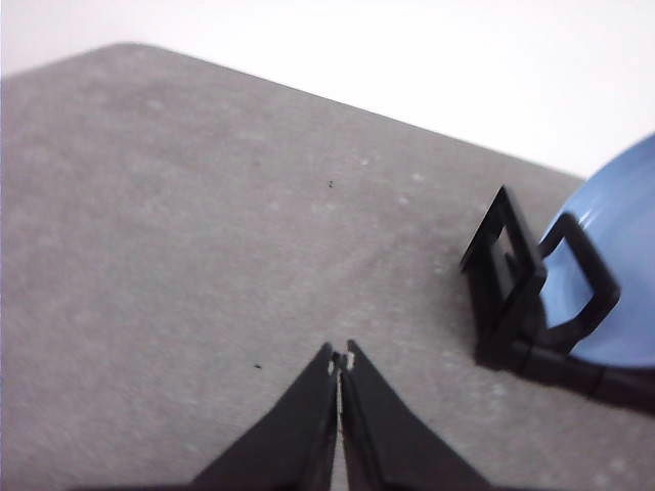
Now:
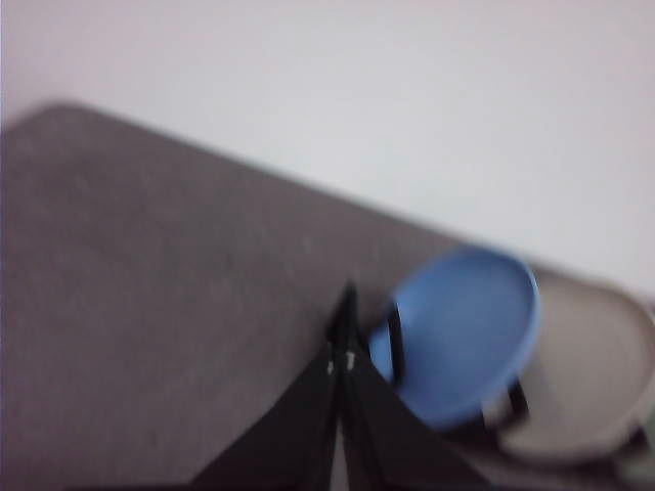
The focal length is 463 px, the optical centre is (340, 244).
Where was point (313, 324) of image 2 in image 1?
[443, 253]
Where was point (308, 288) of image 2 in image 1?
[428, 217]
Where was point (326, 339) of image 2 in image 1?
[464, 269]
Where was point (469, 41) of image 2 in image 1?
out of view
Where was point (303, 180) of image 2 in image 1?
[399, 121]
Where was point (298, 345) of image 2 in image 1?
[429, 273]
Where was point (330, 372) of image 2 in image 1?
on the gripper
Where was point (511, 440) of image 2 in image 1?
out of view
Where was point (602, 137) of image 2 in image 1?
out of view
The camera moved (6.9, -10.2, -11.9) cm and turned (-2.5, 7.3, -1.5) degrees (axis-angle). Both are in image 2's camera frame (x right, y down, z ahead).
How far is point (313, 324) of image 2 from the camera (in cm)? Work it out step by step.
Same point in image 1: (443, 253)
Lens distortion: small
Without the rotation = (443, 253) rotated by (2.5, -7.3, 1.5) degrees = (382, 235)
Shift in y = 235 - 324 = -89 px
Pixels from centre = 235 - 244 = -9 px
Depth = (focal length * move down - pixels from centre * move ahead) / shift = (463 * (-10.2) - (-9) * (-11.9)) / (-89) = (-4722.6 - 107.1) / (-89) = -4829.7 / (-89) = 54.3 cm
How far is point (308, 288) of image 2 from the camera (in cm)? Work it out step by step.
Same point in image 1: (428, 217)
Lens distortion: small
Without the rotation = (428, 217) rotated by (2.5, -7.3, 1.5) degrees = (369, 199)
Shift in y = 199 - 288 = -89 px
Pixels from centre = 199 - 244 = -45 px
Depth = (focal length * move down - pixels from centre * move ahead) / shift = (463 * (-10.2) - (-45) * (-11.9)) / (-89) = (-4722.6 - 535.5) / (-89) = -5258.1 / (-89) = 59.1 cm
